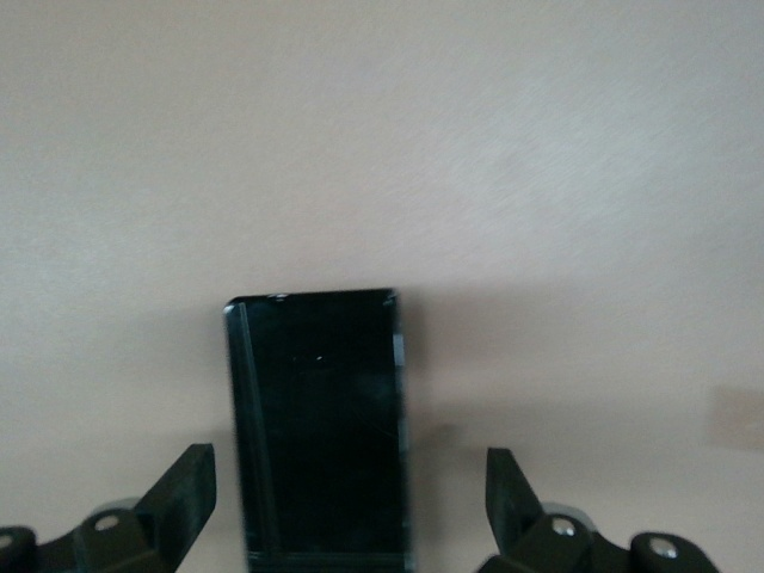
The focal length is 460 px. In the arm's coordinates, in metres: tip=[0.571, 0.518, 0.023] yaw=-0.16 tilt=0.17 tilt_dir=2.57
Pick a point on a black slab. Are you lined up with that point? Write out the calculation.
Black slab: at (319, 425)
Spot straight below the gripper: (360, 445)
Gap right in the picture ≈ -0.016 m
Gap up in the picture ≈ 0.006 m
Picture right, in the arm's axes = (cos(yaw), sin(yaw)) = (cos(-0.16), sin(-0.16)) = (0.987, -0.159)
Picture up, in the arm's axes = (-sin(yaw), cos(yaw)) = (0.159, 0.987)
Move = gap right × picture right + gap up × picture up = -0.016 × (0.987, -0.159) + 0.006 × (0.159, 0.987) = (-0.015, 0.008) m
Goal = tip + move = (0.571, 0.518) + (-0.015, 0.008) = (0.556, 0.526) m
Distance to move = √((-0.015)² + 0.008²) = 0.017 m
Lined up (within 0.02 m)? 0.017 < 0.02, so yes
